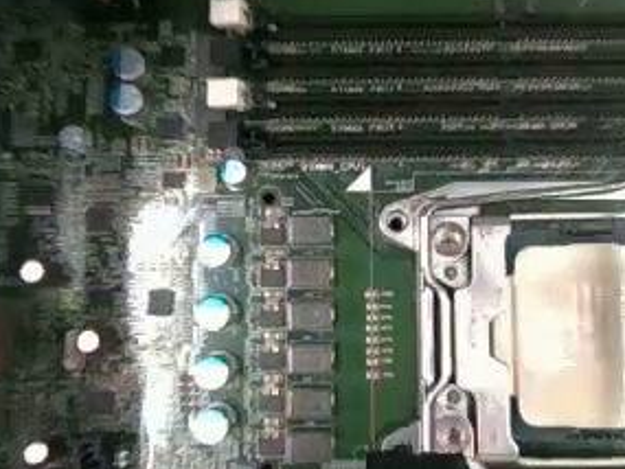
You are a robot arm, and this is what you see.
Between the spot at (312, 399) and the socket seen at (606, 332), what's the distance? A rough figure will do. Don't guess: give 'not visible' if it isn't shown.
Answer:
Roughly 73 mm.
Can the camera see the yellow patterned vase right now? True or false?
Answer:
False
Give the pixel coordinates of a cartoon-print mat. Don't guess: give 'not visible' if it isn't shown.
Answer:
not visible
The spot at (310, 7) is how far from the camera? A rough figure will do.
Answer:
225 mm or so.
